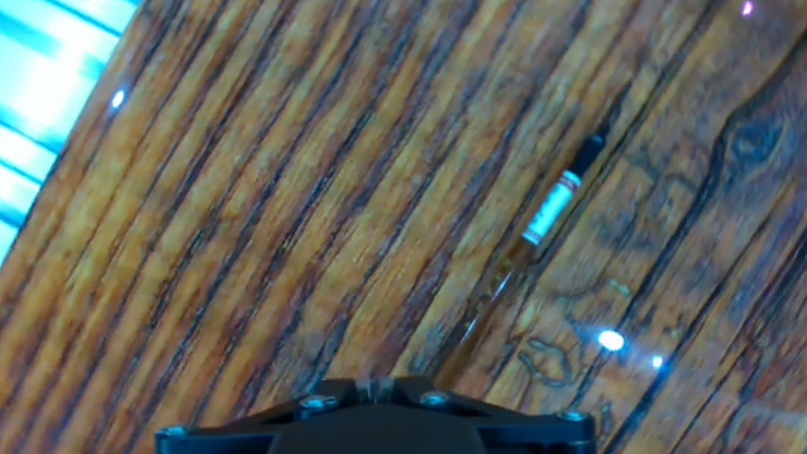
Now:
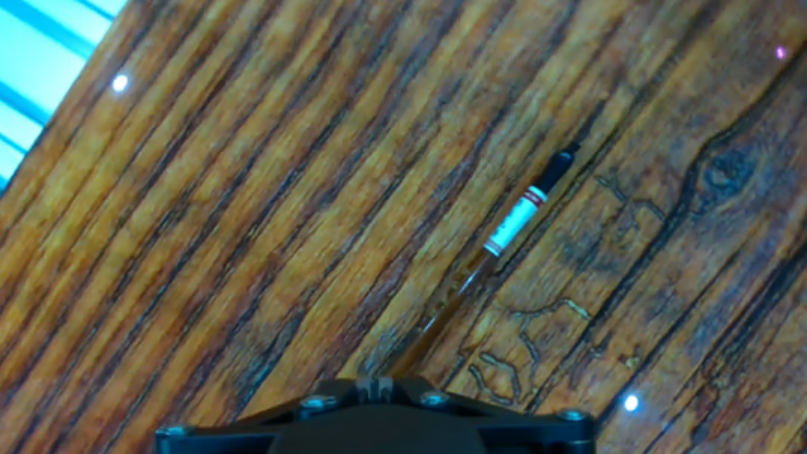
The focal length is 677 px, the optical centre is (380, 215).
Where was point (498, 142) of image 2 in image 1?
[527, 131]
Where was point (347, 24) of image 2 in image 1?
[366, 24]
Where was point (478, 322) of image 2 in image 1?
[523, 310]
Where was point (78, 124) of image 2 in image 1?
[95, 148]
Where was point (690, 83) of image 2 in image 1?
[711, 58]
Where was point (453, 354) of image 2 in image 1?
[501, 343]
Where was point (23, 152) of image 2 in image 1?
[39, 183]
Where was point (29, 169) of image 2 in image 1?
[47, 200]
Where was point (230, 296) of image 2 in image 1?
[273, 310]
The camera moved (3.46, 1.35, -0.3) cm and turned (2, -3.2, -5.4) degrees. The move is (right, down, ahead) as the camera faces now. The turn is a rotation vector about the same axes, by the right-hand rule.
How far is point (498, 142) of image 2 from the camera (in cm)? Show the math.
Same point in image 1: (527, 131)
Lens distortion: small
With the camera's turn undone = (527, 131) rotated by (-2, 3.2, 5.4) degrees = (573, 170)
Parallax in x = 573 - 498 = 75 px
Pixels from centre = 573 - 380 = 193 px
Depth = (focal length * move right - pixels from centre * move ahead) / parallax = (677 * 3.46 - 193 * (-0.3)) / 75 = (2342.42 - (-57.9)) / 75 = 2400.32 / 75 = 32.0 cm
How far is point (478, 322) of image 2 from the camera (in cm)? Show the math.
Same point in image 1: (523, 310)
Lens distortion: small
With the camera's turn undone = (523, 310) rotated by (-2, 3.2, 5.4) degrees = (553, 351)
Parallax in x = 553 - 478 = 75 px
Pixels from centre = 553 - 380 = 173 px
Depth = (focal length * move right - pixels from centre * move ahead) / parallax = (677 * 3.46 - 173 * (-0.3)) / 75 = (2342.42 - (-51.9)) / 75 = 2394.32 / 75 = 31.9 cm
